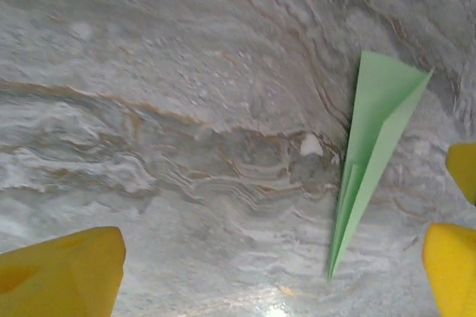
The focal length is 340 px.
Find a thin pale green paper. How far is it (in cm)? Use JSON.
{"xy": [390, 86], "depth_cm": 31.9}
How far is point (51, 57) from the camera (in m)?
0.194
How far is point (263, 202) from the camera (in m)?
0.252
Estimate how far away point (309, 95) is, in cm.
27.6
